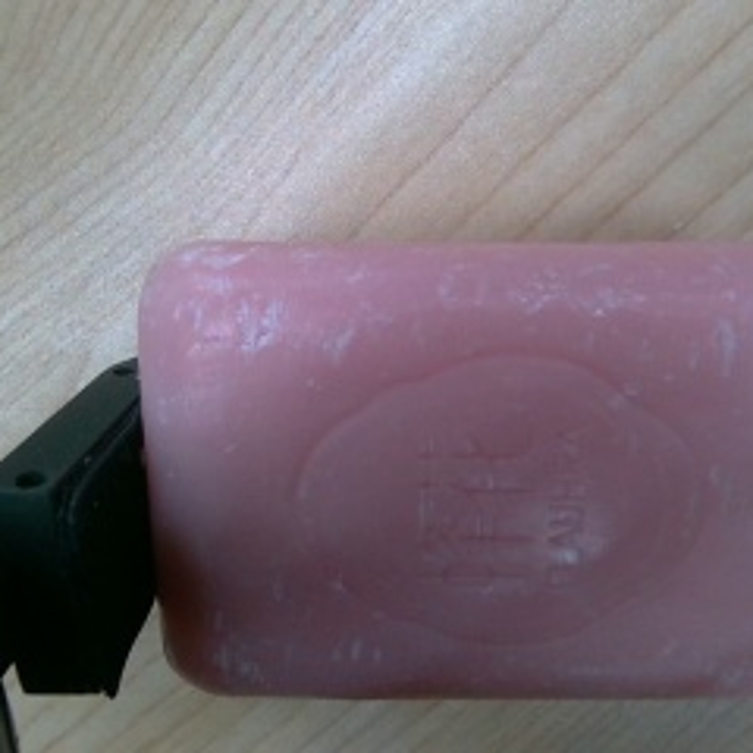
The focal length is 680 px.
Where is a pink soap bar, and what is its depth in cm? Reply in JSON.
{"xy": [500, 443], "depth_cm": 6.6}
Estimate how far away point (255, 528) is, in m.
0.069
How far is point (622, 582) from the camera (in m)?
0.070
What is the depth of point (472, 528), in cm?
6.8
